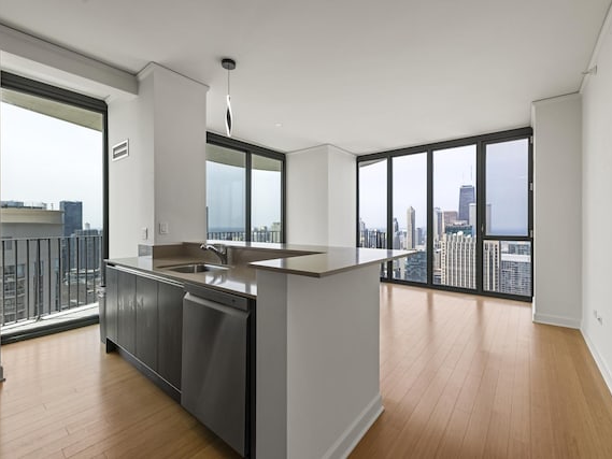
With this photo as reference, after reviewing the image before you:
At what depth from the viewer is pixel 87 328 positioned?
11.3 ft

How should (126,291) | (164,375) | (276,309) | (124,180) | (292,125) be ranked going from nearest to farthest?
(276,309), (164,375), (126,291), (124,180), (292,125)

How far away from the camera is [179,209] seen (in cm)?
323

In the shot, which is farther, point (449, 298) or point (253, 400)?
point (449, 298)

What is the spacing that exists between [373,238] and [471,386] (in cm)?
447

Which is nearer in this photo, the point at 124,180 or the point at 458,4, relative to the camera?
the point at 458,4

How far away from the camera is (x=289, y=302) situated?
1.22 m

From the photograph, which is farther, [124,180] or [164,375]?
[124,180]

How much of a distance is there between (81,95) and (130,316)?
8.81 feet

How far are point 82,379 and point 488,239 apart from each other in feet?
17.9

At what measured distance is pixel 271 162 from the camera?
252 inches

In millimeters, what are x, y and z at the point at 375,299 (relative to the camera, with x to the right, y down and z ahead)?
(439, 438, 1894)

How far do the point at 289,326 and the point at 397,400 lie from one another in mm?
1293

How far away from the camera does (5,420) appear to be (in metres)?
1.81

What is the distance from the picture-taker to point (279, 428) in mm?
1234

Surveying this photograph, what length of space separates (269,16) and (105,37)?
1416 mm

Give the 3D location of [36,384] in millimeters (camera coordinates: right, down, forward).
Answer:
(-1954, 1122, 2214)

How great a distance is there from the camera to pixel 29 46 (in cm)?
254

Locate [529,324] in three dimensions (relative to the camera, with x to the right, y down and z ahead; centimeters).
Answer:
(267, 113, 359)

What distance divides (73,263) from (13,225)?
0.71 meters

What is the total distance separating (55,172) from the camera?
3396 mm

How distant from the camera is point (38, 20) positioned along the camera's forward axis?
236cm

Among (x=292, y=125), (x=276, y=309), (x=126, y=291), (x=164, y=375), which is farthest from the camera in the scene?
(x=292, y=125)
